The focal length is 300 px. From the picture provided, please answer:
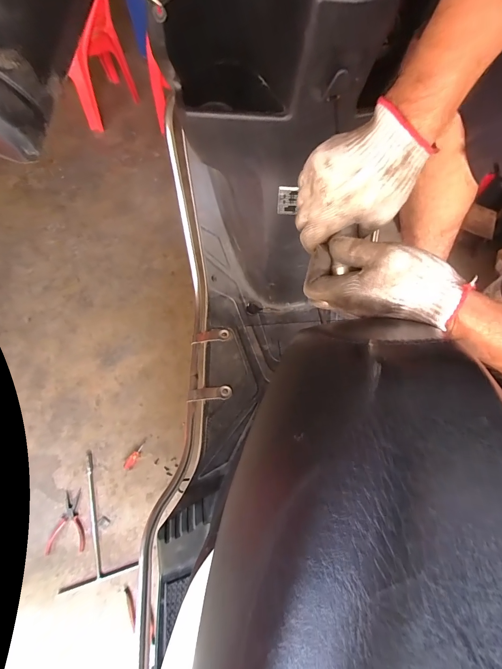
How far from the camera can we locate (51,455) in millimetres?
875

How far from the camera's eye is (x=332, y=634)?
0.474 feet

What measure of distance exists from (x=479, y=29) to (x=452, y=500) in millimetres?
297

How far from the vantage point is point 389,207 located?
0.935ft

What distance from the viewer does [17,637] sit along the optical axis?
0.716 meters

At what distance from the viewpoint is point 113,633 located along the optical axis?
0.689 meters

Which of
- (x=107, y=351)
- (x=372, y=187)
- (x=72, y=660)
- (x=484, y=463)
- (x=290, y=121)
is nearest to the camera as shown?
(x=484, y=463)

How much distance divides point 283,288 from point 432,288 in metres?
0.447

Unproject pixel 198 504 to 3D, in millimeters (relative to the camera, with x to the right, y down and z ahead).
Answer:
(-82, 268, 473)

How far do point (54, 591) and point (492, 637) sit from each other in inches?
40.07

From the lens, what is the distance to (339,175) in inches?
10.96

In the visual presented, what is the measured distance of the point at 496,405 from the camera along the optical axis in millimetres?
179

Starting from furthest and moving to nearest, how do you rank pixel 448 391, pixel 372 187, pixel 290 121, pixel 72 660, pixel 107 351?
pixel 107 351, pixel 72 660, pixel 290 121, pixel 372 187, pixel 448 391

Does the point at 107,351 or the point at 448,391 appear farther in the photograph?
the point at 107,351

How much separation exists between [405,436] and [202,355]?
21.90 inches

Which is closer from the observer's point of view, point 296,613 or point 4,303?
point 296,613

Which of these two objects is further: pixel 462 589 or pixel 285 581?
pixel 285 581

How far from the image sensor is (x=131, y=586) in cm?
76.5

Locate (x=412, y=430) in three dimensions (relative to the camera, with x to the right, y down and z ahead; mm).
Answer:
(88, 52, 163)

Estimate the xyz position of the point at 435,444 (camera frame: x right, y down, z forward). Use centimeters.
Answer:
(9.8, 5.9, 15.9)

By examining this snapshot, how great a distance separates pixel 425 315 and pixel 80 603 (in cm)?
101.5

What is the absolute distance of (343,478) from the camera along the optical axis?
6.80 inches

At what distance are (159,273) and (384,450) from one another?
3.613 ft
